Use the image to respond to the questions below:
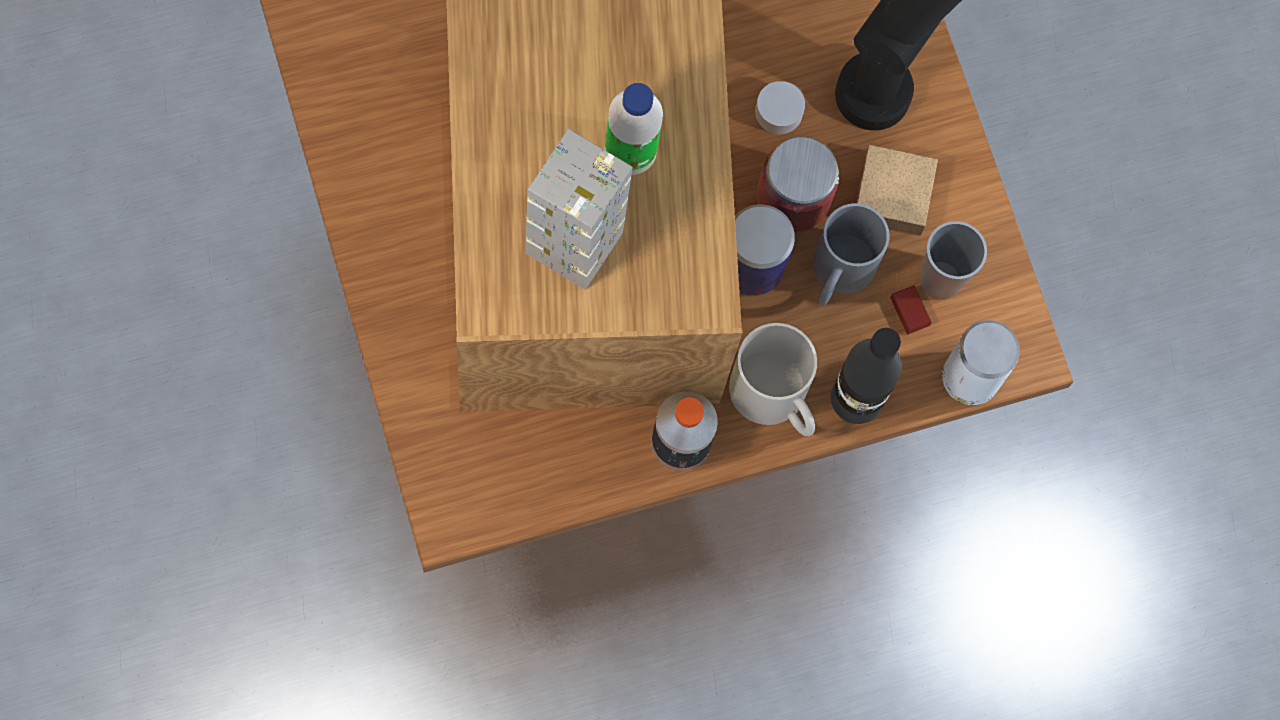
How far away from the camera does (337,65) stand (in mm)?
3039

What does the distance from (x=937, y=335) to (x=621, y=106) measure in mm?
570

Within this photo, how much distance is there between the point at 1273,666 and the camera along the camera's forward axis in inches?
139.73

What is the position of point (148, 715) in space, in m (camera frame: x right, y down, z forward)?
(-0.642, 0.464, 3.453)

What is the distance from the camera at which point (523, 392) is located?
2.867m

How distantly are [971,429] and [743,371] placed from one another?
0.740 meters

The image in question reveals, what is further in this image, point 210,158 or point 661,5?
point 210,158

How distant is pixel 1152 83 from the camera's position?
12.359ft

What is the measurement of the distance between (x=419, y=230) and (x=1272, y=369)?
1319 millimetres

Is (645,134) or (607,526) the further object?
(607,526)

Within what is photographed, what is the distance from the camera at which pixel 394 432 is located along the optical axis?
2.927 metres

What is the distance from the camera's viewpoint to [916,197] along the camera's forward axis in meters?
2.995

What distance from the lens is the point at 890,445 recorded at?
11.823 ft

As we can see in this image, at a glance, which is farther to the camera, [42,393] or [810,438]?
[42,393]

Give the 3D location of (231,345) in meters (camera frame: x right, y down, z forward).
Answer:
(-0.555, -0.020, 3.593)

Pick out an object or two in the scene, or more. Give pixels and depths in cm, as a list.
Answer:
- mug [850,250]: 300.7 cm
- bottle [634,127]: 260.8 cm

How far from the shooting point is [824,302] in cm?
293.0

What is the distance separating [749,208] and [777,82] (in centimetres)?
20.4
